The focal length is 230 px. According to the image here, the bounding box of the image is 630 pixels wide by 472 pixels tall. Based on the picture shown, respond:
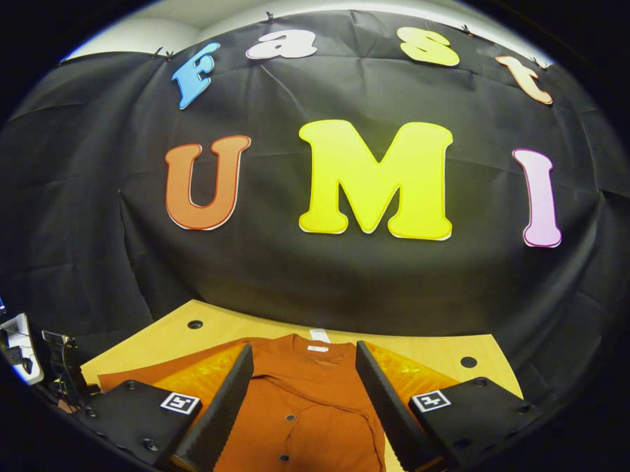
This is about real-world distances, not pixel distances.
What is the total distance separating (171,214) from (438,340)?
962mm

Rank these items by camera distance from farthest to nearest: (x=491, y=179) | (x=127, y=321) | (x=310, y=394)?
(x=127, y=321), (x=491, y=179), (x=310, y=394)

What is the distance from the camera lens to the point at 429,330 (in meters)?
0.569

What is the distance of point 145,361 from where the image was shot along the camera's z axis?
377 mm

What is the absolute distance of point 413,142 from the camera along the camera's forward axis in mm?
451

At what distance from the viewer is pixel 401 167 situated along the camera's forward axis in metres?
0.466

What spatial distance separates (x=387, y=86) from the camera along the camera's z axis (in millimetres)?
449

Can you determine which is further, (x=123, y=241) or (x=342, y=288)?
(x=123, y=241)

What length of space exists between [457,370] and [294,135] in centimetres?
81.6

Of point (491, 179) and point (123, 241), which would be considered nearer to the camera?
point (491, 179)

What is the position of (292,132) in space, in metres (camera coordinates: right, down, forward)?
(-0.053, -0.295, 0.508)

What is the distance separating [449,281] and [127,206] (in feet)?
3.565

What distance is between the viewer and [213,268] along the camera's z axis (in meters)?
0.630

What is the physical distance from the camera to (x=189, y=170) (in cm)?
57.2

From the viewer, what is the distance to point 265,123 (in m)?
0.517

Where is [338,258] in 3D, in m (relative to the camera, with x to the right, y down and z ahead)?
(0.056, 0.061, 0.534)

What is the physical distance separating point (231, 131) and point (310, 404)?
779 millimetres
